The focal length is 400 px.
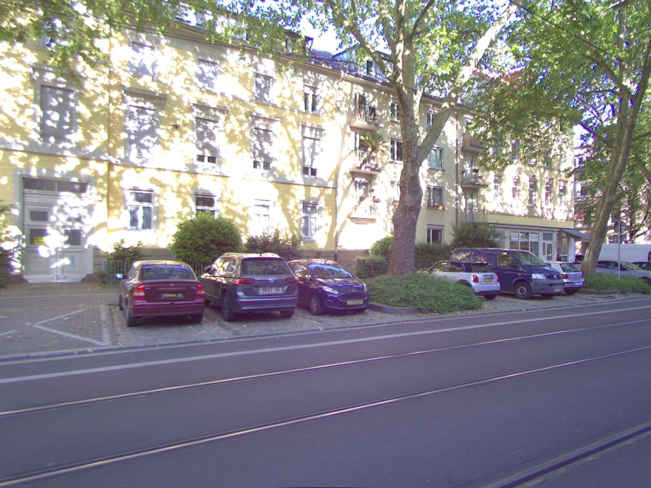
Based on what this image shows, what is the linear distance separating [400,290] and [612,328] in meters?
5.23

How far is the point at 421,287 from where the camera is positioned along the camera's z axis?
41.1 ft

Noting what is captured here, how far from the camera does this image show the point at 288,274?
10112mm

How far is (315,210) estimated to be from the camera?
24.6 metres

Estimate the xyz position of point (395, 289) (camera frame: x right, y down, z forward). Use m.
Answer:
(2.14, 1.34, 12.22)

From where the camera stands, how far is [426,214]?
29.2 meters

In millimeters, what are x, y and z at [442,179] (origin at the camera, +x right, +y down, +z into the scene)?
(8800, -4666, 30077)

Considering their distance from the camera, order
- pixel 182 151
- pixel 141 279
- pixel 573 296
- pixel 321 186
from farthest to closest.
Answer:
1. pixel 321 186
2. pixel 182 151
3. pixel 573 296
4. pixel 141 279

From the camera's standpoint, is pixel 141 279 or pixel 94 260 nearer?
pixel 141 279

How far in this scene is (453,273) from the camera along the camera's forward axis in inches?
597

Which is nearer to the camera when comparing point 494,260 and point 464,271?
point 464,271

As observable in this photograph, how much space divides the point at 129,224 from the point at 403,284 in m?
17.2

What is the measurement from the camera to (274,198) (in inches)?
902

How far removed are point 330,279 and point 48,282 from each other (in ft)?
38.8

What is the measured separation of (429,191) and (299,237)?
11333 mm

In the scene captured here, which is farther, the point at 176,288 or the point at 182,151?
the point at 182,151

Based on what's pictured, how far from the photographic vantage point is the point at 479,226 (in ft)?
105

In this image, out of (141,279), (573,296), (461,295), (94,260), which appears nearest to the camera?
(141,279)

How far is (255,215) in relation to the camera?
22.9 m

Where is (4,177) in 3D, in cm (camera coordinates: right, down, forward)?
(-1295, -258, 1617)

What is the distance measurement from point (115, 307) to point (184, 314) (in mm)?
2317

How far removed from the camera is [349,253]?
25584 mm

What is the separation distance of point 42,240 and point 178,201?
19.5 ft
